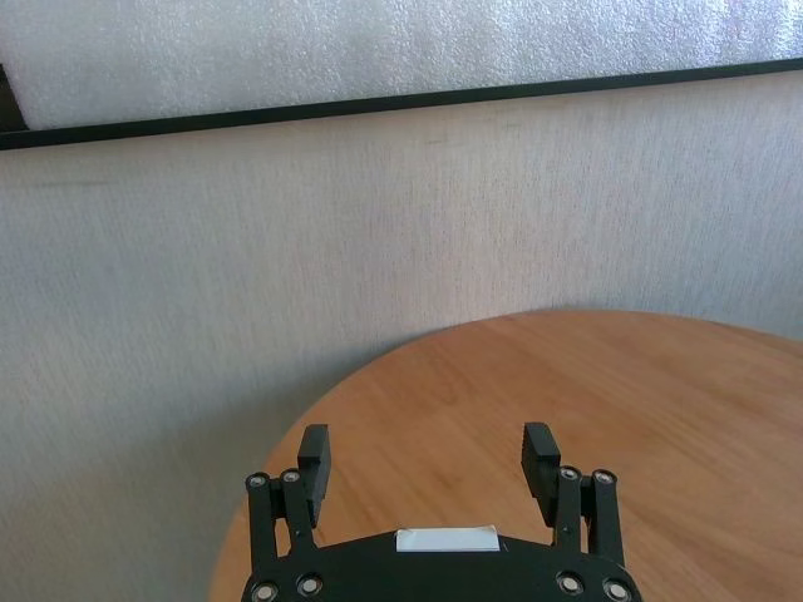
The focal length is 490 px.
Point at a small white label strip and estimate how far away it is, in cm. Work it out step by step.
Position in the image: (481, 538)
Edge pixels: (397, 538), (497, 538)
Apparent size = 497 − 397 = 100 px
Physical size ≈ 2.2 cm
Depth = focal length × physical size ÷ apparent size = 490 × 2.2 ÷ 100 = 10.8 cm
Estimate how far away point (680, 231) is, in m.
0.586
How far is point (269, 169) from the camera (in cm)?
43.5
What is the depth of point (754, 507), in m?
0.323
